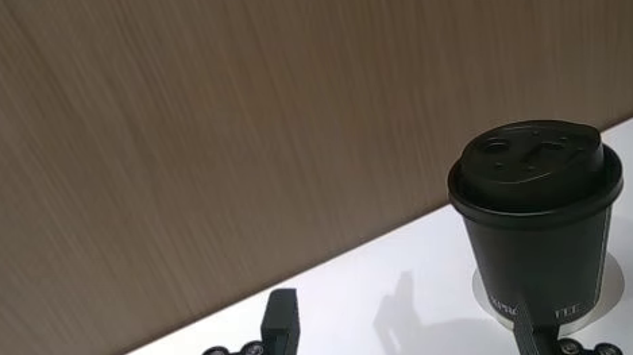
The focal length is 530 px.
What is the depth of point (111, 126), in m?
0.314
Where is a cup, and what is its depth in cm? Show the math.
Position in the image: (537, 226)
Edges: (464, 223), (609, 223)
Size in the image = 609 − 464 = 145 px
Actual size ≈ 7.2 cm
Distance = focal length × actual size / size in the image = 530 × 7.2 / 145 = 26.3 cm
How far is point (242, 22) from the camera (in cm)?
32.4
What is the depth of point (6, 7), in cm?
27.1
